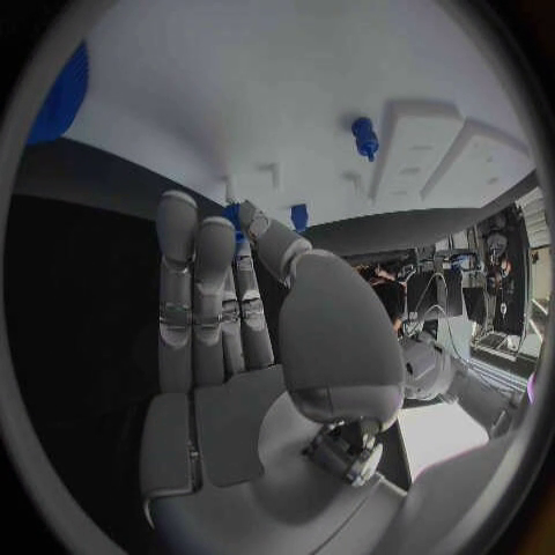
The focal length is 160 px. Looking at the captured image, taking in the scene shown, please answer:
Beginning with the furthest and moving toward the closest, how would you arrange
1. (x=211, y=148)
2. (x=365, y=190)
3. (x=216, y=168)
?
(x=365, y=190), (x=216, y=168), (x=211, y=148)

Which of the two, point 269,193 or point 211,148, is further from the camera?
point 269,193

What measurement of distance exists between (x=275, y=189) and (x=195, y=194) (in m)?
0.08

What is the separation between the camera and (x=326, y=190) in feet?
0.49

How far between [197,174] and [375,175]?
0.16 m

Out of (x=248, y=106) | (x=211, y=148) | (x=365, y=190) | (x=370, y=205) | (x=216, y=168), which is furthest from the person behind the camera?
(x=370, y=205)

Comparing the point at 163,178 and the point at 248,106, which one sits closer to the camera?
the point at 248,106

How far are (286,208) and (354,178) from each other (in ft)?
0.29

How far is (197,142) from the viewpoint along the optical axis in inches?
3.13

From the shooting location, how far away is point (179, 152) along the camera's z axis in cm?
8.3

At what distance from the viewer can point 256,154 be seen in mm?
99

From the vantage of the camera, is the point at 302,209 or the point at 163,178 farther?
the point at 302,209

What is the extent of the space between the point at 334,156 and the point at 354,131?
2.9 centimetres

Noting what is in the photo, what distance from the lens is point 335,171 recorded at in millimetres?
119

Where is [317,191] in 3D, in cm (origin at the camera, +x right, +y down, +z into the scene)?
(4.6, -7.2, 15.1)

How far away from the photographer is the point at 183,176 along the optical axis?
10.7cm

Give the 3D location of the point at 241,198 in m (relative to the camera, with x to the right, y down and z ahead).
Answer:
(-0.034, -0.066, 0.154)

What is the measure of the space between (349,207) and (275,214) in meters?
0.10

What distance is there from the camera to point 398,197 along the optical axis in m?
0.14

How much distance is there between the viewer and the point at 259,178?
127 millimetres

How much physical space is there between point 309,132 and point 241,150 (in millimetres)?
47

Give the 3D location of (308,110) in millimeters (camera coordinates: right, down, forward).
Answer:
(19, -74, 67)

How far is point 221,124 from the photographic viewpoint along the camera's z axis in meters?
0.07
